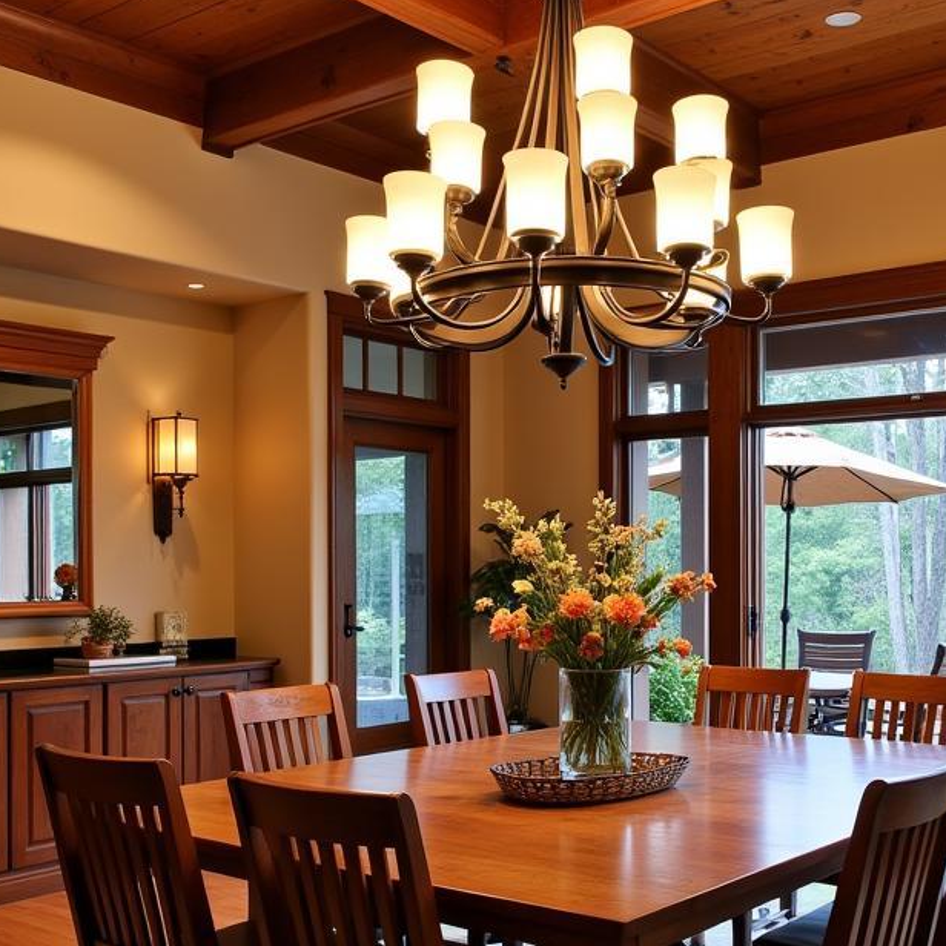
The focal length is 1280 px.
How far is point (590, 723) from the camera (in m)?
3.025
